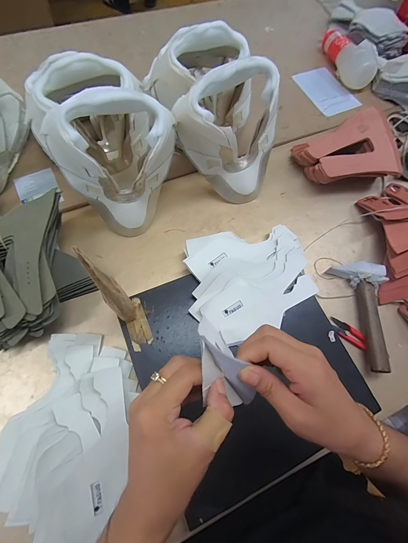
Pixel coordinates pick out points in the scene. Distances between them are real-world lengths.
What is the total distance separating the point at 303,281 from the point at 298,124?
1.241 feet

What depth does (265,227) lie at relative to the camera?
0.512 metres

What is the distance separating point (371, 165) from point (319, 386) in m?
0.468

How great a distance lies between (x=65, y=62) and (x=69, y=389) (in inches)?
17.15

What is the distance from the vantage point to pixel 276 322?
0.415 meters

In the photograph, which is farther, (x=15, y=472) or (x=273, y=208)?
(x=273, y=208)

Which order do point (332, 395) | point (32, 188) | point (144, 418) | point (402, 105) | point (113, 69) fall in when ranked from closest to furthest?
1. point (144, 418)
2. point (332, 395)
3. point (113, 69)
4. point (32, 188)
5. point (402, 105)

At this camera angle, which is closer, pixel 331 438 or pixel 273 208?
pixel 331 438

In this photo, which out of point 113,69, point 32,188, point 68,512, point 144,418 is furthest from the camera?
point 32,188

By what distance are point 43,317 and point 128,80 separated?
1.182 feet

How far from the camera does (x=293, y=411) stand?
21.1 cm

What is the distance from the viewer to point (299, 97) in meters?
0.633

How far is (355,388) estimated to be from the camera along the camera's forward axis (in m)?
0.400

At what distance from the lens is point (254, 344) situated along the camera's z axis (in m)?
0.224

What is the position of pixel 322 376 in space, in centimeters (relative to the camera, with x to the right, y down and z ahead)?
(9.3, 8.2, 21.0)

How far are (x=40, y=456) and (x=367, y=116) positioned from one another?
77.1 centimetres

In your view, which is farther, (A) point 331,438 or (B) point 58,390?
(B) point 58,390

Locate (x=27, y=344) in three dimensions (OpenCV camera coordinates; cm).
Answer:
(-27.0, 11.1, 40.8)

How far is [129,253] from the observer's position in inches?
18.75

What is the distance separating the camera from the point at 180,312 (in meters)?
0.417

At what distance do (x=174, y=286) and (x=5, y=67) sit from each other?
2.163 feet

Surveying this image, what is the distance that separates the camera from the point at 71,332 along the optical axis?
411mm

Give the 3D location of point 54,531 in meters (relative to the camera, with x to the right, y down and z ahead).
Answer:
(-0.172, 0.300, 0.308)
